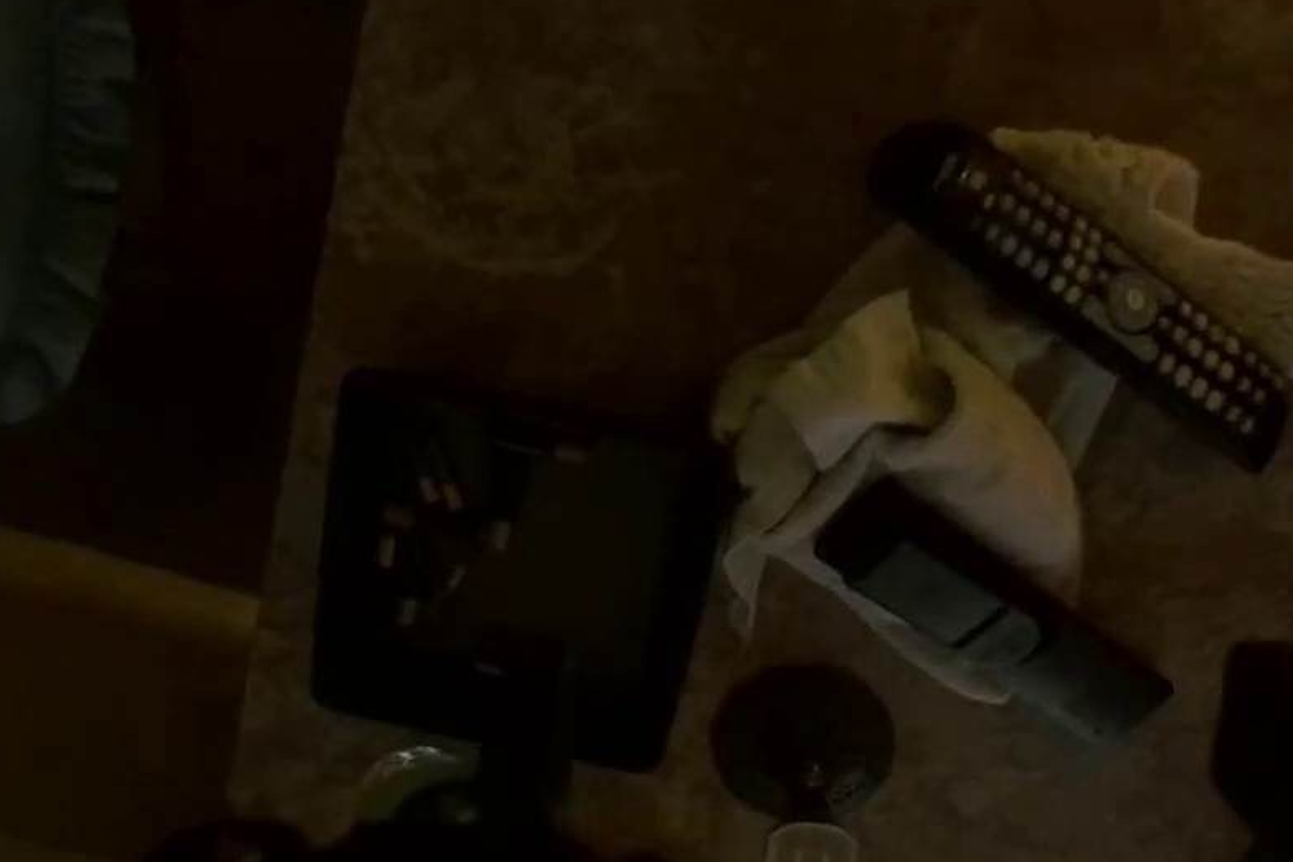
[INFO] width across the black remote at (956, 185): 4.6 cm
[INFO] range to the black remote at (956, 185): 47.6 cm
